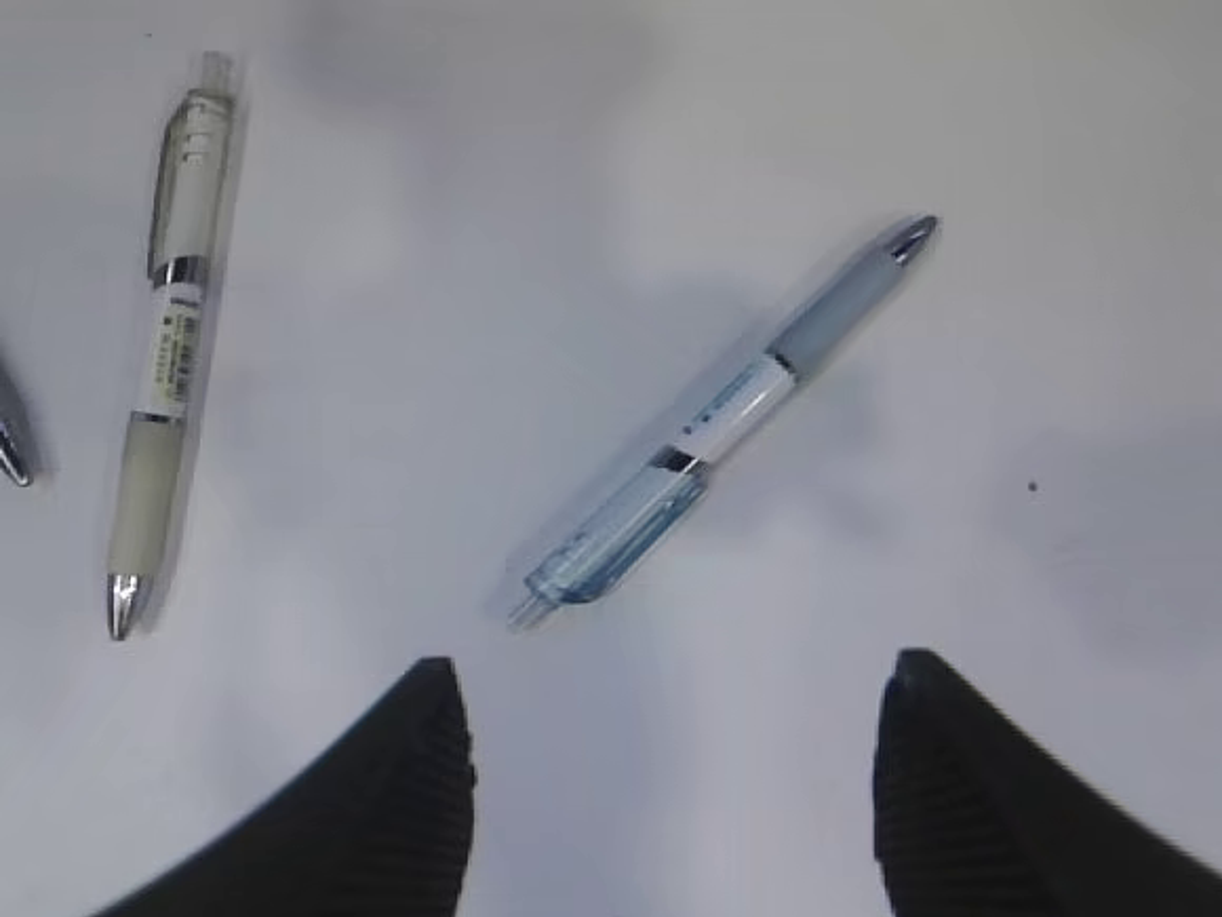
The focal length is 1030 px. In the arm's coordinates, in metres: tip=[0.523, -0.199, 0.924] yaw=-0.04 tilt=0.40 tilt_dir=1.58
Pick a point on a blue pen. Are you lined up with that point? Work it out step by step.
Blue pen: pixel (717, 422)
Going straight down, the gripper lands at: (667, 553)
Offset right in the picture ≈ 0.012 m
Offset up in the picture ≈ 0.032 m
Picture right, in the arm's axes = (cos(yaw), sin(yaw)) = (cos(-0.04), sin(-0.04)) = (0.999, -0.040)
Picture up, in the arm's axes = (-sin(yaw), cos(yaw)) = (0.040, 0.999)
Move = offset right × picture right + offset up × picture up = 0.012 × (0.999, -0.040) + 0.032 × (0.040, 0.999) = (0.013, 0.031) m
Target = tip + move = (0.523, -0.199) + (0.013, 0.031) = (0.536, -0.168) m
Length of the move = √(0.013² + 0.031²) = 0.034 m
Lined up (within 0.02 m)? 0.034 ≥ 0.02, so no
